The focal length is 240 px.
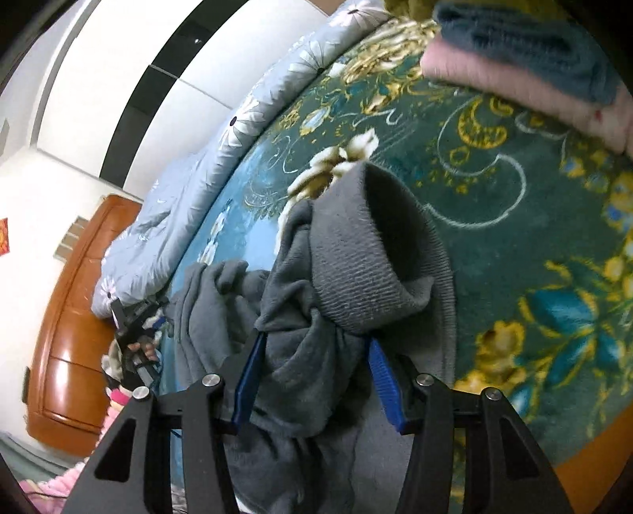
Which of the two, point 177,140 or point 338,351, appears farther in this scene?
point 177,140

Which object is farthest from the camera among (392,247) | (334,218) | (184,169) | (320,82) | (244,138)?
(184,169)

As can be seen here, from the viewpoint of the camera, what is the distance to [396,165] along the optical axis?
0.184 meters

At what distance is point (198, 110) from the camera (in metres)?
1.331

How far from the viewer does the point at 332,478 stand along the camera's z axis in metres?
0.122

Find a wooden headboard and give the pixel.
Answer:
(67, 316)

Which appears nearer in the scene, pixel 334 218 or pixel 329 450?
pixel 334 218

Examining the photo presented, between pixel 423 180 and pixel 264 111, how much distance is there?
1.714 ft

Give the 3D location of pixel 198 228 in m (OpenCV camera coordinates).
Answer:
(-0.373, -0.139, 0.704)

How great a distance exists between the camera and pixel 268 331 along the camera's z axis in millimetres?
112

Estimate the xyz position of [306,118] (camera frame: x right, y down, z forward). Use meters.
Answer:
(-0.016, -0.281, 0.381)

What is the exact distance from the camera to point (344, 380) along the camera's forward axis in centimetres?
12.0

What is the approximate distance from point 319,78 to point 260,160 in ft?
0.815

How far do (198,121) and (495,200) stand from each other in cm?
192.5

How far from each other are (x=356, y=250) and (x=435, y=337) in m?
0.067

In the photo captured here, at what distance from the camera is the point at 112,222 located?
121.1 cm

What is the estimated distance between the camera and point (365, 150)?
0.732 ft

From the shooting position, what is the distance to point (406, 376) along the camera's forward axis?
0.081 metres
